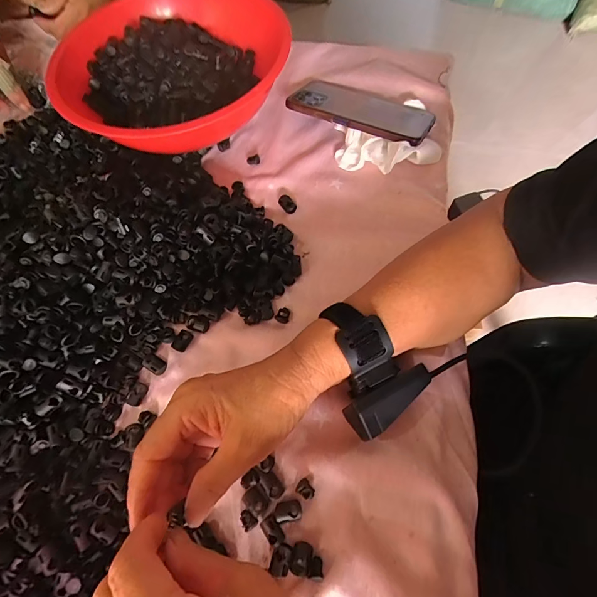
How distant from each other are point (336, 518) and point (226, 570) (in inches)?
4.54

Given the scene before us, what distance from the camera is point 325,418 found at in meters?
0.304

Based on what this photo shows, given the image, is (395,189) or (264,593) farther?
(395,189)

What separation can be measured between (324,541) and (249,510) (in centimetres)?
6.0

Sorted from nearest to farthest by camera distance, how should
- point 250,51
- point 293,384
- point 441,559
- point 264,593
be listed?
point 264,593 < point 293,384 < point 441,559 < point 250,51

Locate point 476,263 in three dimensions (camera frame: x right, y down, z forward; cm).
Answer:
(13.8, -2.7, 28.1)

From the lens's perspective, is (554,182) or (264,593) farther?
(554,182)

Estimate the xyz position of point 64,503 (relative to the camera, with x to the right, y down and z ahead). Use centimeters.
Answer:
(-18.4, 16.1, 28.4)

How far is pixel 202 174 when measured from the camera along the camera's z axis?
1.331 ft

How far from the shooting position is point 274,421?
0.229 meters

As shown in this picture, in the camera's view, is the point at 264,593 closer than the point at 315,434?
Yes

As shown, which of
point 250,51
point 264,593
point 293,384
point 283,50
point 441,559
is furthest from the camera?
point 250,51

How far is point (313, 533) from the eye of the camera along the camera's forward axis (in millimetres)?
272

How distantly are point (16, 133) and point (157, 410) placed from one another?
1.296ft

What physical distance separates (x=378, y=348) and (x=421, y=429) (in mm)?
92

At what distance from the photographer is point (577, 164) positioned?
0.253 metres

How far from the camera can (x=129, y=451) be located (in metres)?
0.301

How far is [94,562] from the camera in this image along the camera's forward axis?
0.264 metres

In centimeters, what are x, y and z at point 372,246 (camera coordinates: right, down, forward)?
(7.4, -5.3, 36.4)

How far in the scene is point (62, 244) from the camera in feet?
1.013

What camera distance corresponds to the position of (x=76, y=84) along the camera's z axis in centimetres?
39.0

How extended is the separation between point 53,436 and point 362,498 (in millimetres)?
250

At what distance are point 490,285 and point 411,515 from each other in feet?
0.614
